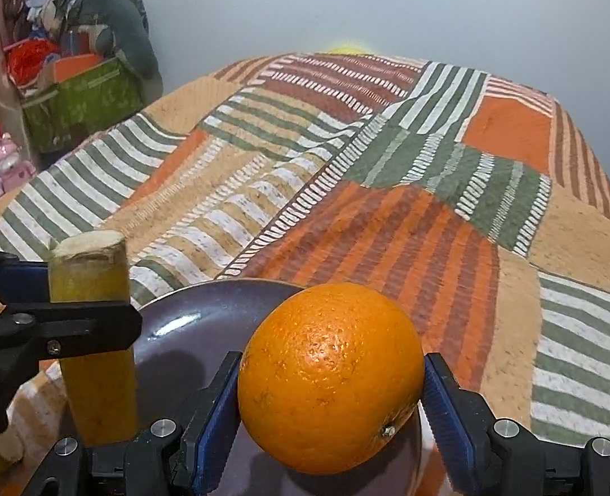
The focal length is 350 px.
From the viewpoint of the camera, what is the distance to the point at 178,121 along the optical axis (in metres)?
0.410

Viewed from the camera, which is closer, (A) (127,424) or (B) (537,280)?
(A) (127,424)

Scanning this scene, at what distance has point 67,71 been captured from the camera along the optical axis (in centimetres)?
101.0

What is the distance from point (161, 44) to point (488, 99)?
141.6 centimetres

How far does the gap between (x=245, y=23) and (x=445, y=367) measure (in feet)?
4.609

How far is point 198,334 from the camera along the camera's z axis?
0.656 ft

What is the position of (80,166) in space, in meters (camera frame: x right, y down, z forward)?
(-0.257, -0.097, 0.332)

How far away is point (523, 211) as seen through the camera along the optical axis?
0.293 m

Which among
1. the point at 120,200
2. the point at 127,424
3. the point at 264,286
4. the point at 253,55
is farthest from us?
the point at 253,55

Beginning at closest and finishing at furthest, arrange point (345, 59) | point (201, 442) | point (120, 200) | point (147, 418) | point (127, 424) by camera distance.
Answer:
point (201, 442)
point (127, 424)
point (147, 418)
point (120, 200)
point (345, 59)

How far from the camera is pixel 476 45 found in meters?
0.927

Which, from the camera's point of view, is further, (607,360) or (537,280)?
(537,280)

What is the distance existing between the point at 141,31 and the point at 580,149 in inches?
61.64

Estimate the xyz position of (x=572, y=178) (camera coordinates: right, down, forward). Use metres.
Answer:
(0.328, -0.095, 0.333)

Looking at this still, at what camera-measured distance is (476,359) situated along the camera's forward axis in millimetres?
177

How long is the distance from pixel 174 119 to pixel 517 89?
532 mm

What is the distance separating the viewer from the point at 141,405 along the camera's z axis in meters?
0.167

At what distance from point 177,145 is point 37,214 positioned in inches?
7.10

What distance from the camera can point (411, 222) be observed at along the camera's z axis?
11.02 inches

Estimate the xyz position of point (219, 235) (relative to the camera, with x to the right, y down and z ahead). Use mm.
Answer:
(-65, -10, 260)

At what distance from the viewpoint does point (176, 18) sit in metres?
1.172

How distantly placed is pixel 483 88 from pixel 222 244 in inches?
18.45

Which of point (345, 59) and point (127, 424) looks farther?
point (345, 59)
